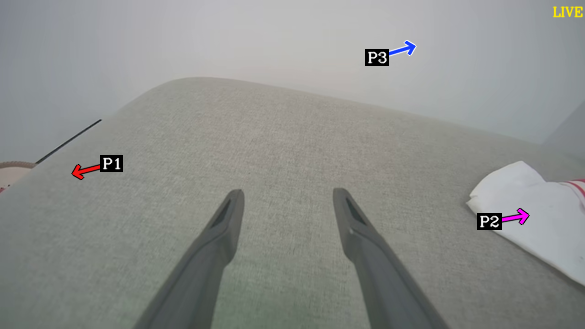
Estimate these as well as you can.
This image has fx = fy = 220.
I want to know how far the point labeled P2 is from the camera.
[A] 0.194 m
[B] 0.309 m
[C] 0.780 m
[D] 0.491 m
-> [A] 0.194 m
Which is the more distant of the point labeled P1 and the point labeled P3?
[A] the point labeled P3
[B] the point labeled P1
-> [A] the point labeled P3
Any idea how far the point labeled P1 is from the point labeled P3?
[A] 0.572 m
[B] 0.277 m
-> [A] 0.572 m
